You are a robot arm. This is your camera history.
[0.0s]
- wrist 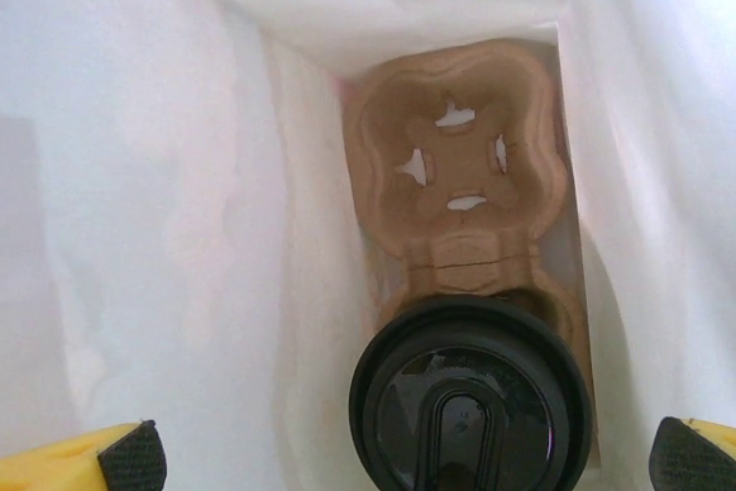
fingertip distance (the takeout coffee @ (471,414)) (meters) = 0.086
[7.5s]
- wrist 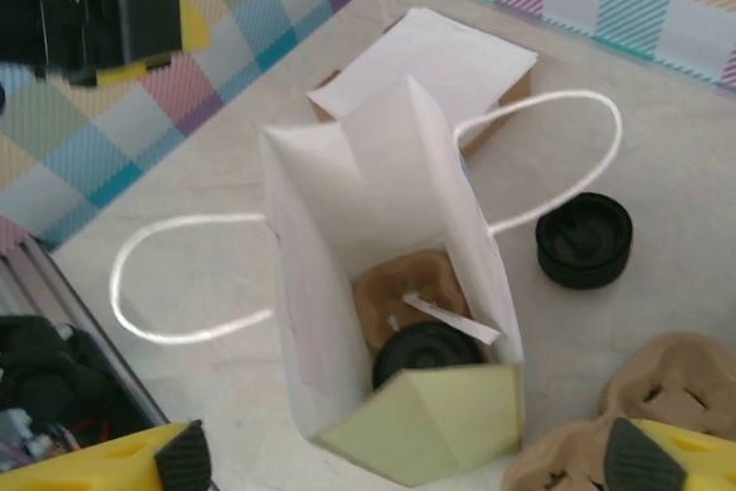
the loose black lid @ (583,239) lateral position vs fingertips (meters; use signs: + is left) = -0.180
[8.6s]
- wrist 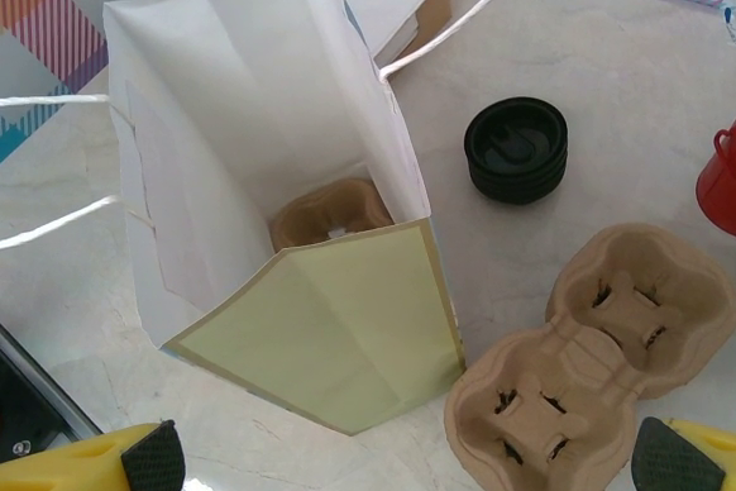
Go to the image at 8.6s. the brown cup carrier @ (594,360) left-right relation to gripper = right
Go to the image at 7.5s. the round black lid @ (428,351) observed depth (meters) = 0.381
